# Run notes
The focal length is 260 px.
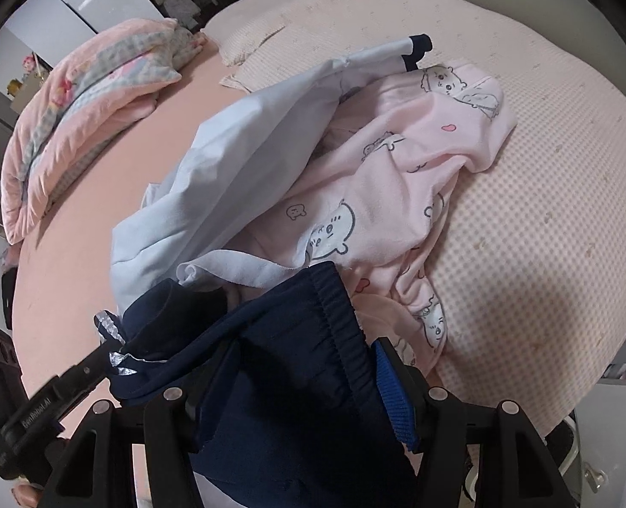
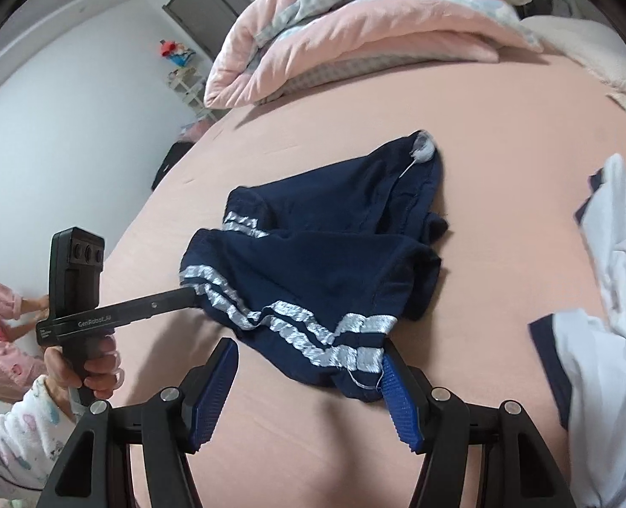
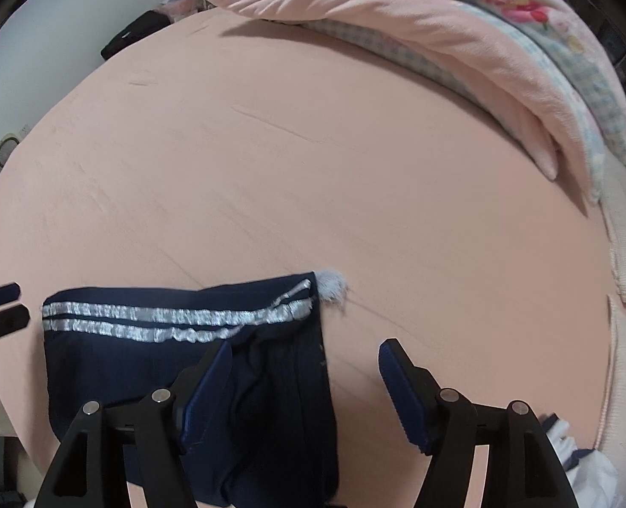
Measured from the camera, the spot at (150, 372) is 18.1 cm away.
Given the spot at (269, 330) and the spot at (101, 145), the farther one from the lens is the spot at (101, 145).
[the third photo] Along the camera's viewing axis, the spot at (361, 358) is 22.2 cm out.
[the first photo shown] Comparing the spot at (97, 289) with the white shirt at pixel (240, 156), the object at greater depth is the spot at (97, 289).
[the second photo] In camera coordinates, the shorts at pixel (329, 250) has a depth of 17.2 cm.
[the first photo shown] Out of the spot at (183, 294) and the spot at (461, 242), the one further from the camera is the spot at (461, 242).
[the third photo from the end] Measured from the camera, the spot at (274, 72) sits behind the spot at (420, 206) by 19.0 cm.
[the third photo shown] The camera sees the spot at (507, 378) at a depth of 20.8 cm.
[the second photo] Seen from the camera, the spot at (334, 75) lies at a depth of 59.0 cm.
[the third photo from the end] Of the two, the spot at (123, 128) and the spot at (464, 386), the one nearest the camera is the spot at (464, 386).
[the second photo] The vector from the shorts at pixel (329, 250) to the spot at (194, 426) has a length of 13.3 cm.
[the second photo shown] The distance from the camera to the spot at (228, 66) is 61.2 cm.
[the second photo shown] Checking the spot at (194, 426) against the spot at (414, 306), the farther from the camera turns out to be the spot at (414, 306).
